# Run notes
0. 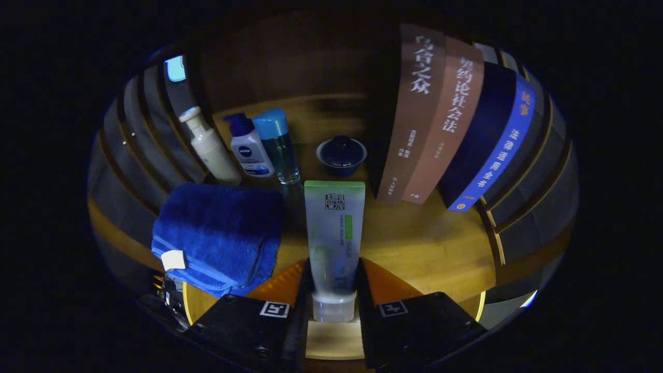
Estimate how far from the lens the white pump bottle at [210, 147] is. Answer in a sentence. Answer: That's 210 millimetres.
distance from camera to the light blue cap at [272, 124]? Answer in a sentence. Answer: It's 185 millimetres away.
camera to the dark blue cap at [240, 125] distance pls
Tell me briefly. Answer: 208 millimetres.
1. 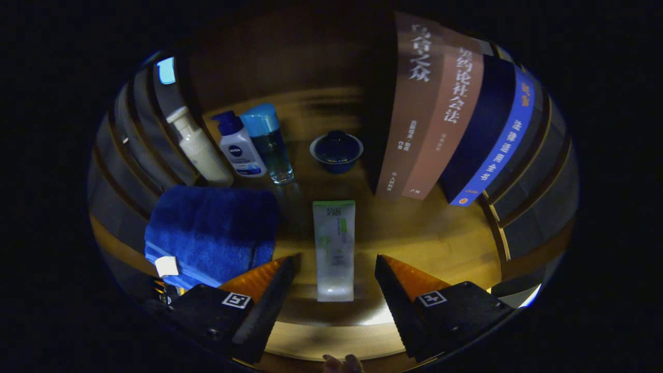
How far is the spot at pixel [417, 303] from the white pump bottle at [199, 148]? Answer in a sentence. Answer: They're about 318 millimetres apart.
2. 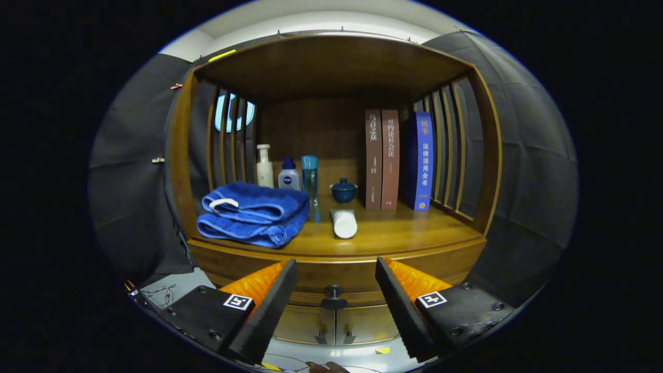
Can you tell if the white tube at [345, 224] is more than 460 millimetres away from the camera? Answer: no
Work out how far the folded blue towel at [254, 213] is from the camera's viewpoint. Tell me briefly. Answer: Around 246 millimetres.
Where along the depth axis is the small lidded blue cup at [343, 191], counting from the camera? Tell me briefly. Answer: Depth: 431 millimetres.
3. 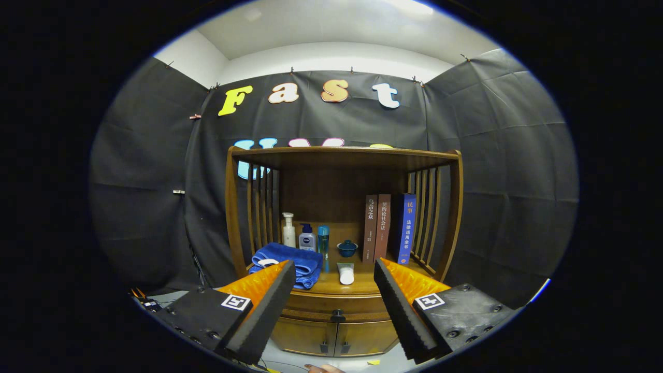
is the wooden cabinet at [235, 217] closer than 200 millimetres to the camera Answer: no
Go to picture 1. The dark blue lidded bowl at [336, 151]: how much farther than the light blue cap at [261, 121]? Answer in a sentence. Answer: The dark blue lidded bowl at [336, 151] sits 71 millimetres further back.
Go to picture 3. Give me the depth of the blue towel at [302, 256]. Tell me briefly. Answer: Close to 449 millimetres.
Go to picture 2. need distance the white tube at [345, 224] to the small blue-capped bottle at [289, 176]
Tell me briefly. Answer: Around 254 millimetres, point to point.
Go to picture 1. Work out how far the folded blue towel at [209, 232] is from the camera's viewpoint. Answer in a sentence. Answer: The folded blue towel at [209, 232] sits about 148 millimetres away.
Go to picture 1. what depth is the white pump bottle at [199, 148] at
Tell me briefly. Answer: 190 millimetres from the camera.
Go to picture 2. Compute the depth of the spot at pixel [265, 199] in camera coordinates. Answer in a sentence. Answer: It's roughly 287 millimetres from the lens.
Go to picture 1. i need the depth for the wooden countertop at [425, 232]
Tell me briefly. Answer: 202 millimetres from the camera.
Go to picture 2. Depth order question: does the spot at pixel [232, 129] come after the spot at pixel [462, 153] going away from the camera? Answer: yes
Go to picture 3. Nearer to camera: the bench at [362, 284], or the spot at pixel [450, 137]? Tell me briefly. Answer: The bench at [362, 284], it seems.
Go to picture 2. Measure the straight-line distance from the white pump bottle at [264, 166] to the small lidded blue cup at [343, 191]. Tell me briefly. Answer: Around 226 millimetres.
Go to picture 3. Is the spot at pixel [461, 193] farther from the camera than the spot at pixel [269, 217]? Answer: no
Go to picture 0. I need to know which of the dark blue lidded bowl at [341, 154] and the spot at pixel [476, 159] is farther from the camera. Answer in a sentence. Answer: I'd go with the dark blue lidded bowl at [341, 154].
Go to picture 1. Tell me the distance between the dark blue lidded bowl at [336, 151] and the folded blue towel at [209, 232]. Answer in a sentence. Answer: That's roughly 209 millimetres.
